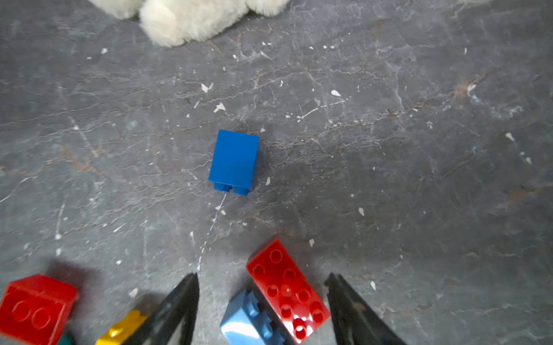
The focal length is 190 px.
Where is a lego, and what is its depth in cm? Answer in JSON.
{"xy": [231, 174], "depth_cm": 14.3}
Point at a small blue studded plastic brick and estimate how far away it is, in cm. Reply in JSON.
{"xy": [246, 328], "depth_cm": 13.1}
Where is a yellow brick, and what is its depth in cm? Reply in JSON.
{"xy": [121, 329], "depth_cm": 13.6}
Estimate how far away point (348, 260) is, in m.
0.16
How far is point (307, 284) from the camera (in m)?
0.15
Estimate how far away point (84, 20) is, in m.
0.20
